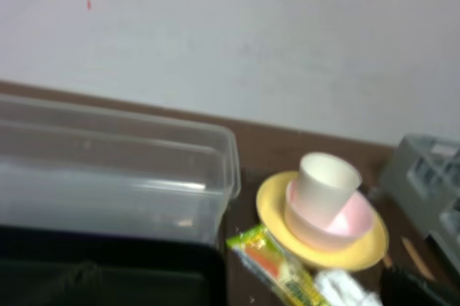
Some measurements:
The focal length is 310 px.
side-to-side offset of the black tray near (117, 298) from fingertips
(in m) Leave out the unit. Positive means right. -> -0.035
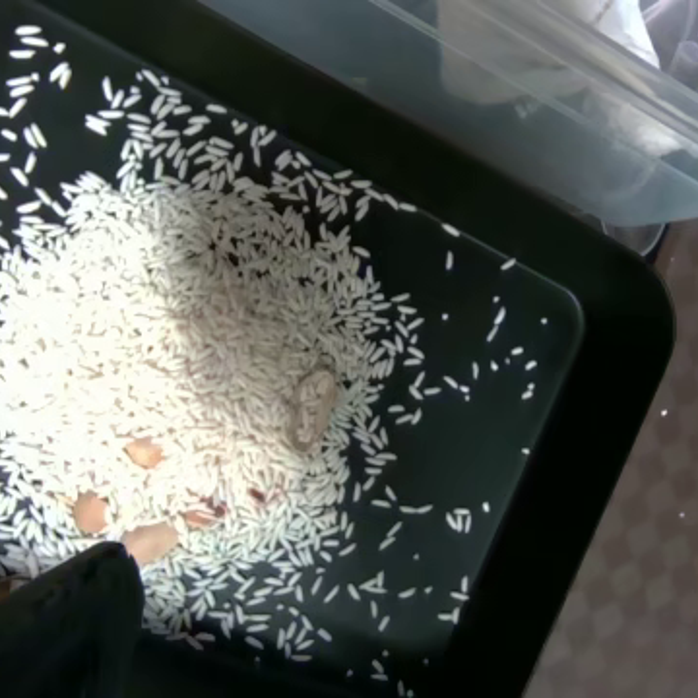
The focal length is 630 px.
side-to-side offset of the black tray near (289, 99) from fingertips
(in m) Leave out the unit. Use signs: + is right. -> -0.038
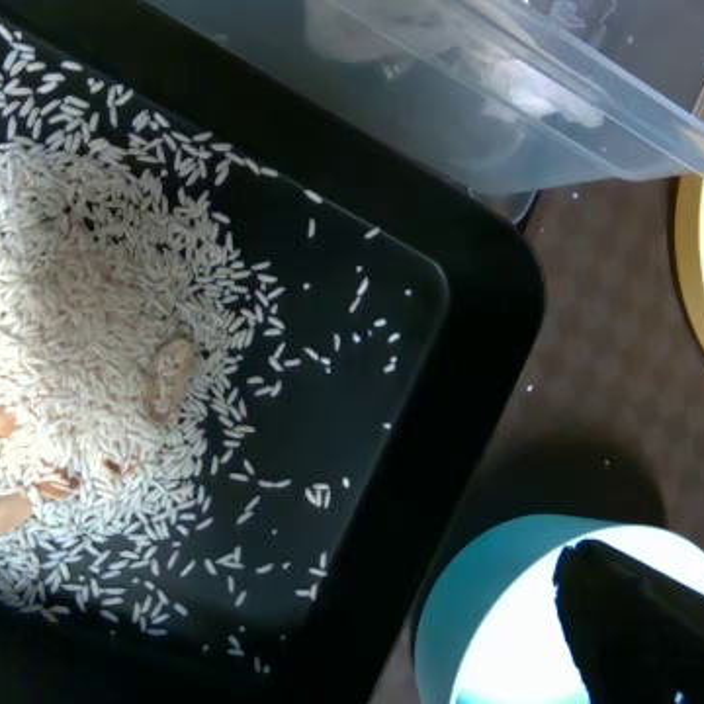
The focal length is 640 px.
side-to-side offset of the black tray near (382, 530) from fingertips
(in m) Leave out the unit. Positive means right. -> +0.041
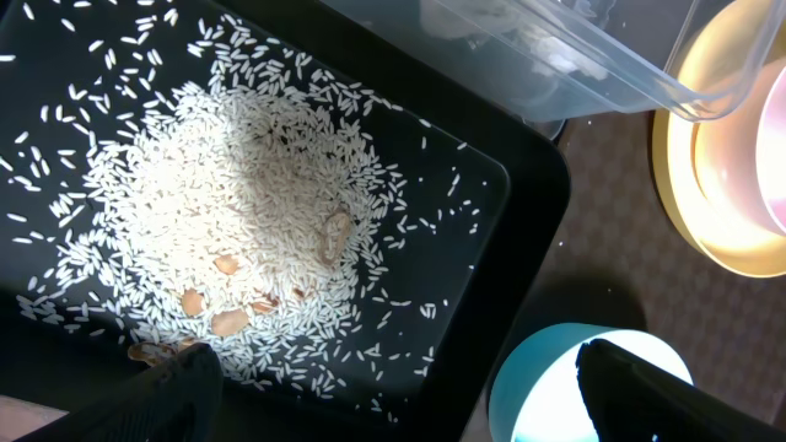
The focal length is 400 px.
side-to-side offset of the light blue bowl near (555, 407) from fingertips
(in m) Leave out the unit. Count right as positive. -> +0.103
